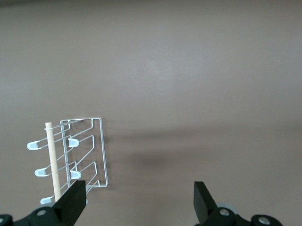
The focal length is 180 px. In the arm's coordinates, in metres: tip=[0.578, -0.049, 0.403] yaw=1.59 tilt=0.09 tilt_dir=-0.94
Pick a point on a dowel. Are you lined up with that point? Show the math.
Dowel: at (53, 162)
Going straight down, the gripper lands at: (158, 116)
Error right in the image ≈ -0.241 m
Error up in the image ≈ -0.080 m
Image right, in the arm's axes = (cos(yaw), sin(yaw)) = (cos(1.59), sin(1.59)) = (-0.019, 1.000)
Image up, in the arm's axes = (-sin(yaw), cos(yaw)) = (-1.000, -0.019)
Move = error right × image right + error up × image up = -0.241 × (-0.019, 1.000) + (-0.080) × (-1.000, -0.019) = (0.085, -0.239) m
Target = tip + move = (0.578, -0.049) + (0.085, -0.239) = (0.663, -0.288) m
Distance to move = √(0.085² + (-0.239)²) = 0.254 m
Lined up (within 0.02 m)? 0.254 ≥ 0.02, so no
